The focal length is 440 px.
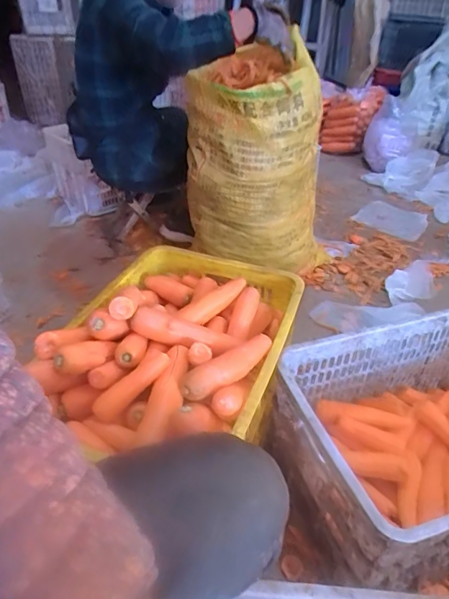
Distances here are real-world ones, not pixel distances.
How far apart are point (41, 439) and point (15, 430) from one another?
0.060ft

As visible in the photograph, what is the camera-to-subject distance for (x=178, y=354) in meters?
0.73

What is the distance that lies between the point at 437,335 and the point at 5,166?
254.2 cm

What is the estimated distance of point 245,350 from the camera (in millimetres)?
714

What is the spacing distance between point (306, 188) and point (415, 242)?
0.71m

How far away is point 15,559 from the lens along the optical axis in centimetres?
25.2

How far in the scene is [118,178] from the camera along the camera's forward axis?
61.26 inches

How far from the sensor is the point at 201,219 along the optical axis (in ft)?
4.50

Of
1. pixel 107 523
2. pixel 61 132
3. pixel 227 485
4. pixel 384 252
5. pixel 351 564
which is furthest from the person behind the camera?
pixel 61 132

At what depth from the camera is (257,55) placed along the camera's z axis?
4.496ft

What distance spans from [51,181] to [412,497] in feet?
7.41

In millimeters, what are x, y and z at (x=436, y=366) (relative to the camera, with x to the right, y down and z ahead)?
(479, 152, 993)

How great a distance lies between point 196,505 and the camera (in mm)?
393

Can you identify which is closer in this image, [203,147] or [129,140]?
[203,147]

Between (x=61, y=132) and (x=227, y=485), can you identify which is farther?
(x=61, y=132)

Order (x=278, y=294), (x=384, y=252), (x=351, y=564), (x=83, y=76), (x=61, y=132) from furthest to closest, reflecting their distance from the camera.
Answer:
(x=61, y=132)
(x=384, y=252)
(x=83, y=76)
(x=278, y=294)
(x=351, y=564)

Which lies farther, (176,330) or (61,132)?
(61,132)

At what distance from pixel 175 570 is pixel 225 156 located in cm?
105.5

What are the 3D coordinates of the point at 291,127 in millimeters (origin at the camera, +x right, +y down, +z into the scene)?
(176, -451, 1150)

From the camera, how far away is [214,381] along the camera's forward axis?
0.66 m

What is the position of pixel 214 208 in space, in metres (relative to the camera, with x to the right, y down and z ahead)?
(-0.030, -0.266, 1.283)

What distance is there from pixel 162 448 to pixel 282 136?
3.160ft

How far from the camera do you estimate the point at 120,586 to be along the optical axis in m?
0.26
